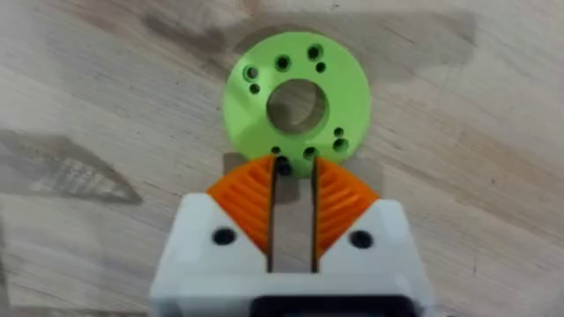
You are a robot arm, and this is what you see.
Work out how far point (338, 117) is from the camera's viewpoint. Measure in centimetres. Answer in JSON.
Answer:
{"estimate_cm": 20.7}
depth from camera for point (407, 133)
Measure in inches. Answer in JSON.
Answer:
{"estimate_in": 8.7}
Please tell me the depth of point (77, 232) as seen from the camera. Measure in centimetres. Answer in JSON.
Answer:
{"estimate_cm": 23.2}
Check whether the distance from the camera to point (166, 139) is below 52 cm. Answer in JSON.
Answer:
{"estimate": true}
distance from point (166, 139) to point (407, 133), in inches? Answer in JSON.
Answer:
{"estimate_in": 6.4}
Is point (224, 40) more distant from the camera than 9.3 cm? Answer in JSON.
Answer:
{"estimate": true}
